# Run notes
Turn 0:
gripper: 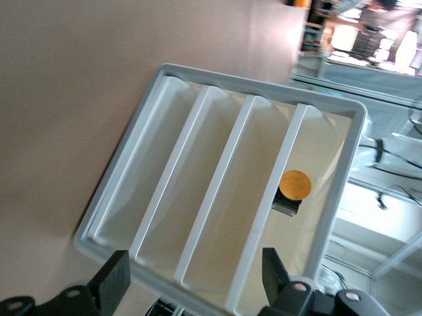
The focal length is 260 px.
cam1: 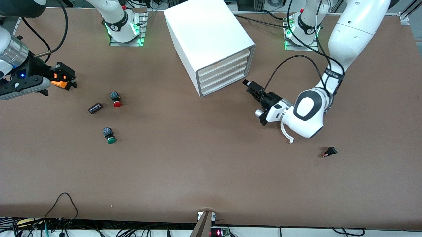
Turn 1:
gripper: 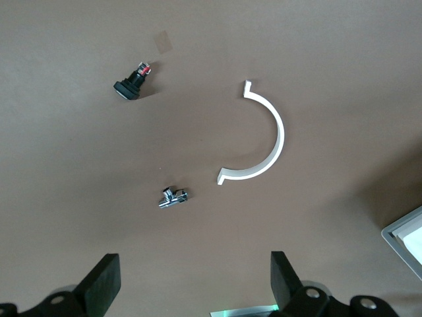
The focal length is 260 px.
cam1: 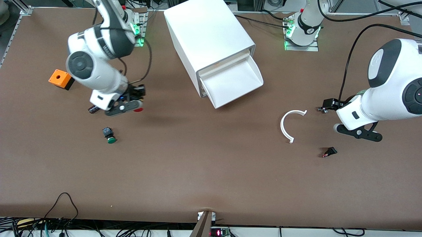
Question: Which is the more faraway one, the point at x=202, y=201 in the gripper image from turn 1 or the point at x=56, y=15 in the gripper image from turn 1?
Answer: The point at x=202, y=201 in the gripper image from turn 1

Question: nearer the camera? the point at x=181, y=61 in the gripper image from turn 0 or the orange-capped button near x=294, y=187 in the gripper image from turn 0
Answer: The orange-capped button near x=294, y=187 in the gripper image from turn 0

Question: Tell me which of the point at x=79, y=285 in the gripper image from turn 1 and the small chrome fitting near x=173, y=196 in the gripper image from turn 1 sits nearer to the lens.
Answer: The point at x=79, y=285 in the gripper image from turn 1

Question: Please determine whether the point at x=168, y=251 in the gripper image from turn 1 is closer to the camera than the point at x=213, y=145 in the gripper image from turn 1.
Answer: No

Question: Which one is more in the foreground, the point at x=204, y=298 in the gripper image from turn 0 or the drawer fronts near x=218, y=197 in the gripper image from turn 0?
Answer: The point at x=204, y=298 in the gripper image from turn 0

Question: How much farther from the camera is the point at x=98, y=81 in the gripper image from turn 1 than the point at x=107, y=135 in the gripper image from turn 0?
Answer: 0.095 m

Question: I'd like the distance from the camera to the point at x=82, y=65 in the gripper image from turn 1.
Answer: 0.426 m

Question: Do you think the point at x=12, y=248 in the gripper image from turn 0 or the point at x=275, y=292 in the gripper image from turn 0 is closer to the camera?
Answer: The point at x=275, y=292 in the gripper image from turn 0

